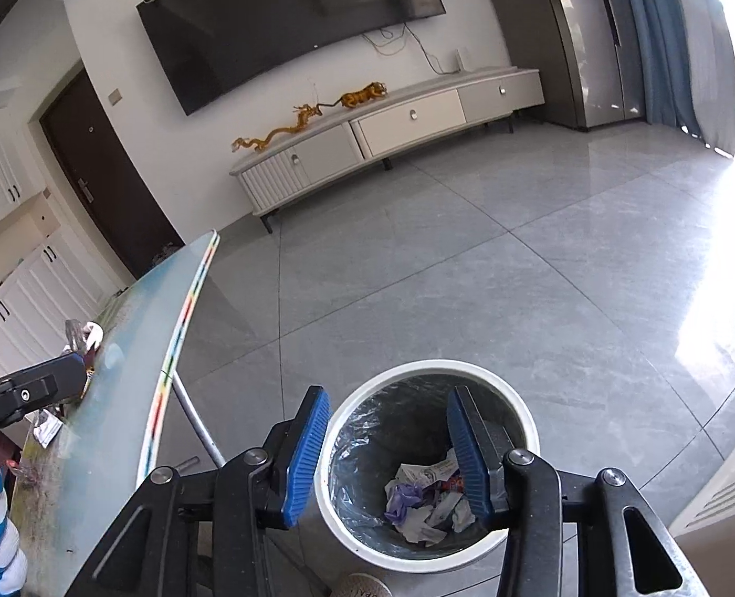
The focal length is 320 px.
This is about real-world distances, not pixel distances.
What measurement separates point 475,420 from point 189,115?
6.569 feet

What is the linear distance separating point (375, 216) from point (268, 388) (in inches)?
32.97

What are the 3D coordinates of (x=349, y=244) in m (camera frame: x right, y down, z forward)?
(-0.071, -0.208, 1.242)

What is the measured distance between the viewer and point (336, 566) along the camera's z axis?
1.420 ft

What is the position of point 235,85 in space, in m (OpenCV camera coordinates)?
(-0.717, -1.137, 1.352)

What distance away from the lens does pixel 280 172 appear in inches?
59.06

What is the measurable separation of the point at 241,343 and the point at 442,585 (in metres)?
0.922

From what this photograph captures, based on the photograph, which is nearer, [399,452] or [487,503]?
[487,503]

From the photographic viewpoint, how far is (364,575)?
1.287ft

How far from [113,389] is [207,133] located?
5.708 feet

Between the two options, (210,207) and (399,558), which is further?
(210,207)

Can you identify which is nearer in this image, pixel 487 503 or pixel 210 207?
pixel 487 503

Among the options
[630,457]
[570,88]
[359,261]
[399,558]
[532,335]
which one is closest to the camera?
[399,558]

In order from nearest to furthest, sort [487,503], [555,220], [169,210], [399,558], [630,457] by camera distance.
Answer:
[487,503], [399,558], [630,457], [555,220], [169,210]

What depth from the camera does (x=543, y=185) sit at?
1.082 meters

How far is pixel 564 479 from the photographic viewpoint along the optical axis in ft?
0.197

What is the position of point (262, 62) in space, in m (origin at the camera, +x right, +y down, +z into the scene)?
(-0.574, -1.252, 1.317)

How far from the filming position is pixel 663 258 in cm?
61.2

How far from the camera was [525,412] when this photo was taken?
0.940 feet

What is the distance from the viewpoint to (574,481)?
59 millimetres

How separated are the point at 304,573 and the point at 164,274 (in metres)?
0.529

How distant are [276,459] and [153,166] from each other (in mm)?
2120

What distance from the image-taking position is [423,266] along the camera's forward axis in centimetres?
97.0
